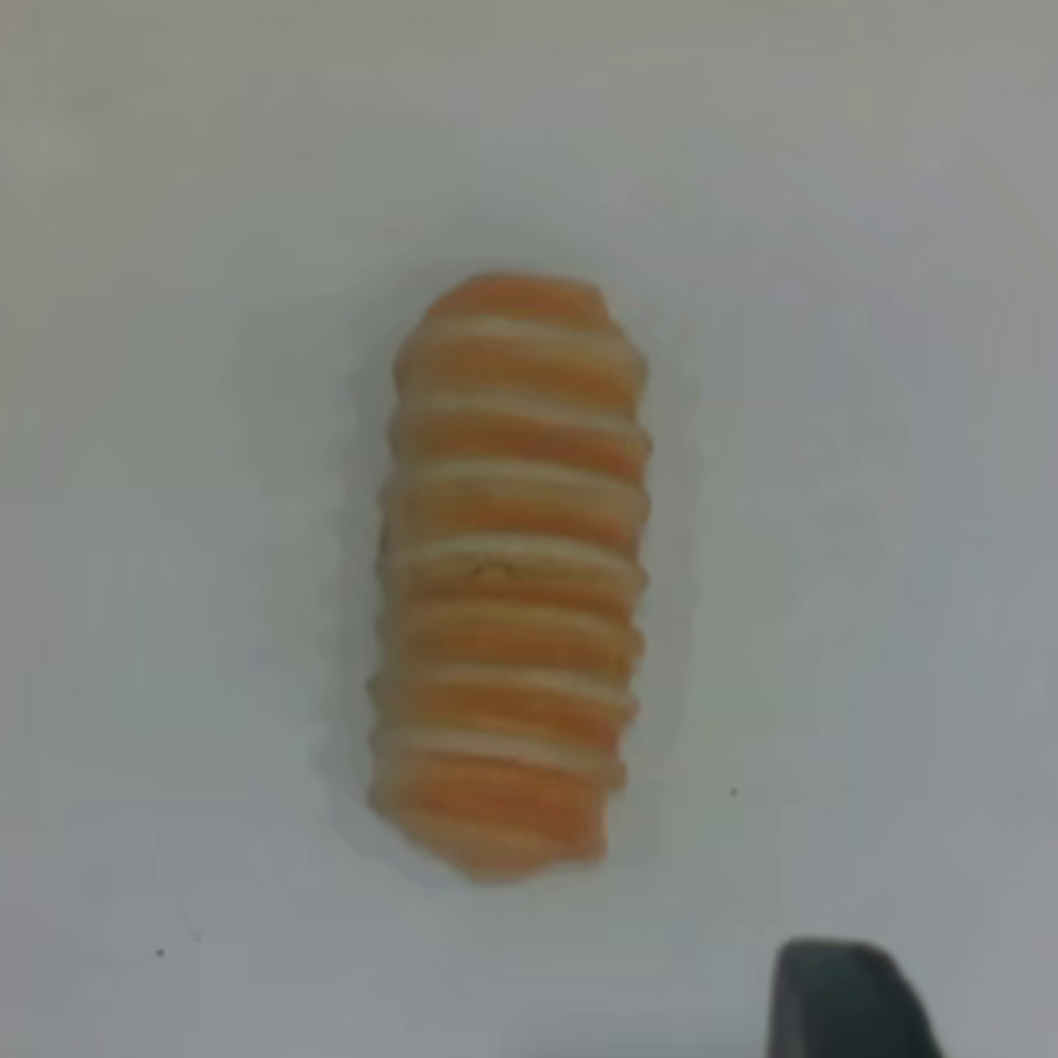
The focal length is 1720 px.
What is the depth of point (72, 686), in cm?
42.7
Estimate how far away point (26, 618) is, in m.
0.432
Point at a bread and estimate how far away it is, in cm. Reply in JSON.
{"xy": [519, 490], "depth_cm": 39.9}
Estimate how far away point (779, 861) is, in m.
0.417
